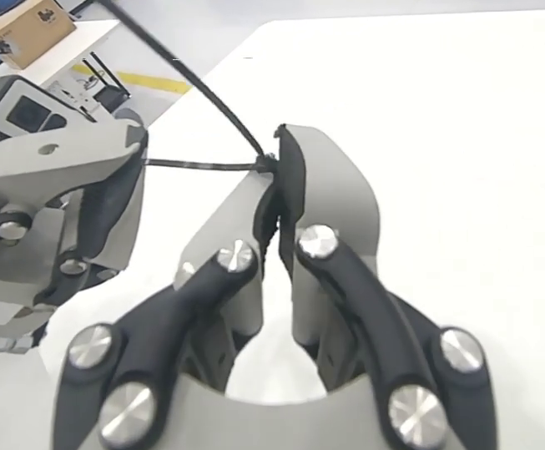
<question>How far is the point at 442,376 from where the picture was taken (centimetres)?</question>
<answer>7.1</answer>
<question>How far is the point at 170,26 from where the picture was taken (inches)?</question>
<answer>105.4</answer>
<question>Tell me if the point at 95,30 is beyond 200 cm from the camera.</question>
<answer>No.</answer>
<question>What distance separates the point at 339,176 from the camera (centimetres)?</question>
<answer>10.1</answer>
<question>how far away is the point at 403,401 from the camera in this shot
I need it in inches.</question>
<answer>2.6</answer>
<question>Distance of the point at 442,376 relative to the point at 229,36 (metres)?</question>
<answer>2.405</answer>
